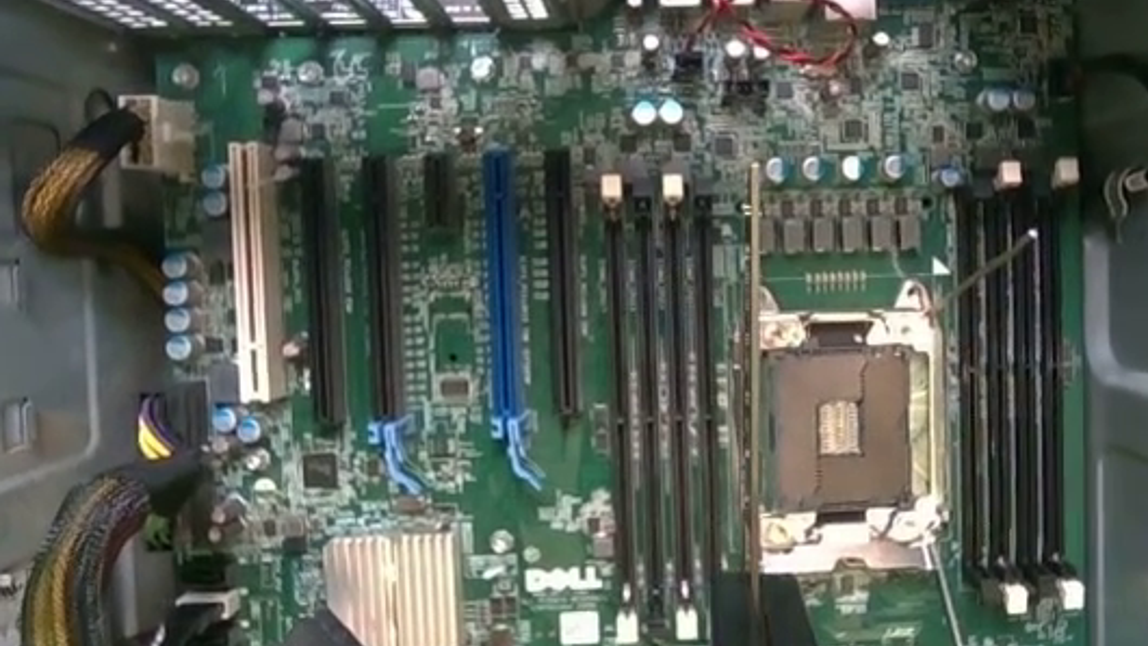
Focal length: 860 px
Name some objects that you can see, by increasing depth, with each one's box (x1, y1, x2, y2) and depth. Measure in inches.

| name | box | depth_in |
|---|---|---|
| yellow black cable bundle | [22, 108, 162, 293] | 8.8 |
| white expansion slot | [227, 143, 288, 403] | 11.0 |
| black memory slot | [299, 158, 347, 429] | 11.3 |
| blue expansion slot | [483, 150, 542, 488] | 11.4 |
| black memory slot | [422, 152, 461, 230] | 11.4 |
| black memory slot | [362, 156, 405, 421] | 11.5 |
| black memory slot | [544, 150, 580, 425] | 11.5 |
| black memory slot | [691, 197, 721, 581] | 11.6 |
| black memory slot | [604, 206, 635, 590] | 11.7 |
| black memory slot | [665, 204, 695, 596] | 11.7 |
| black memory slot | [981, 197, 1014, 579] | 11.9 |
| black memory slot | [955, 193, 988, 583] | 12.1 |
| black memory slot | [1035, 197, 1066, 566] | 12.1 |
| black memory slot | [1009, 189, 1044, 581] | 12.2 |

